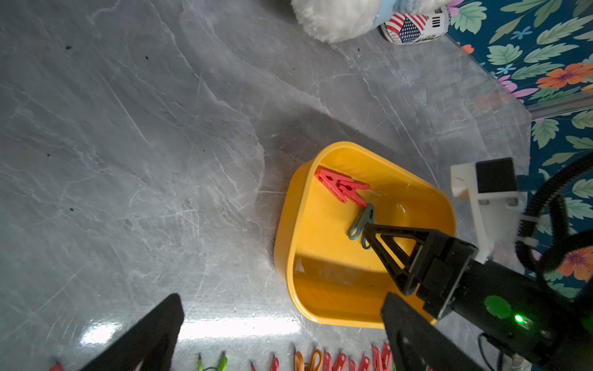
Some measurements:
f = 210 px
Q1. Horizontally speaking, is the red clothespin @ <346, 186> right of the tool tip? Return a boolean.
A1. true

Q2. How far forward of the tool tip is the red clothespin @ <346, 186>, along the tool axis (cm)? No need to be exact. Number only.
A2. 18

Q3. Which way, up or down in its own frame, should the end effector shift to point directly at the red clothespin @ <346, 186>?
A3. down

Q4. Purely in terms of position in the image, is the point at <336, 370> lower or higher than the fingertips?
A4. lower

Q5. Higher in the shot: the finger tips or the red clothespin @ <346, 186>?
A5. the red clothespin @ <346, 186>

